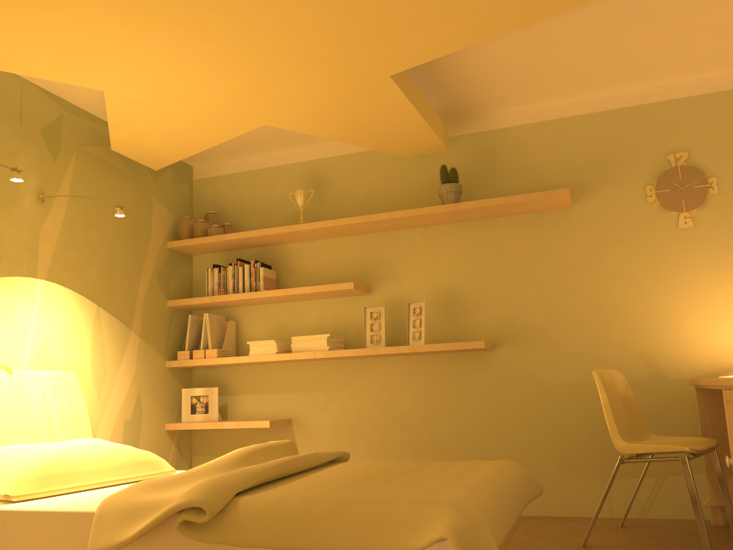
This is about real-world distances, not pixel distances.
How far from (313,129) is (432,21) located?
1176mm

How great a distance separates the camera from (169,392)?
4333 millimetres

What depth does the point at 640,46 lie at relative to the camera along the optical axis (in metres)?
3.39

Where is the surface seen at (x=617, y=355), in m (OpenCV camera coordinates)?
(1.40, 0.45, 3.69)

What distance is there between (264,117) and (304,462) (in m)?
1.82

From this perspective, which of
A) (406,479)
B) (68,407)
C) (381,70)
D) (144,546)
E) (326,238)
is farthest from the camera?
(326,238)

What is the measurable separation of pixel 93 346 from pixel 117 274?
1.57 feet

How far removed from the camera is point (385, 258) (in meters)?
4.24

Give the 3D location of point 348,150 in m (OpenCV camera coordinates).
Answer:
(-0.12, -0.83, 4.45)

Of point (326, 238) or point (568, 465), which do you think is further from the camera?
point (326, 238)

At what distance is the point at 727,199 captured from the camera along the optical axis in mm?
3627

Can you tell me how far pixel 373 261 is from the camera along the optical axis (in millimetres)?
4269

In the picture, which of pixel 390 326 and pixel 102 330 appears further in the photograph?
pixel 390 326

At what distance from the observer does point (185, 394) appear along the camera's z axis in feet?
14.1

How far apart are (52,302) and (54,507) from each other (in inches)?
60.9

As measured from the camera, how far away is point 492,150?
4.11 m

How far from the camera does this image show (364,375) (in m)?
4.17

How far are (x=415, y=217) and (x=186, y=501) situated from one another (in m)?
2.44

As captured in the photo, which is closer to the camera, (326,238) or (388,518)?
(388,518)

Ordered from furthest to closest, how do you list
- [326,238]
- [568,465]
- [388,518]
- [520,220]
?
1. [326,238]
2. [520,220]
3. [568,465]
4. [388,518]

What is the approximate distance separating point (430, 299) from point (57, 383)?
2137mm

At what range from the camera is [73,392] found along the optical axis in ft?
11.1

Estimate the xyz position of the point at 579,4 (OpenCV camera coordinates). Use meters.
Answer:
(0.82, -1.04, 2.55)
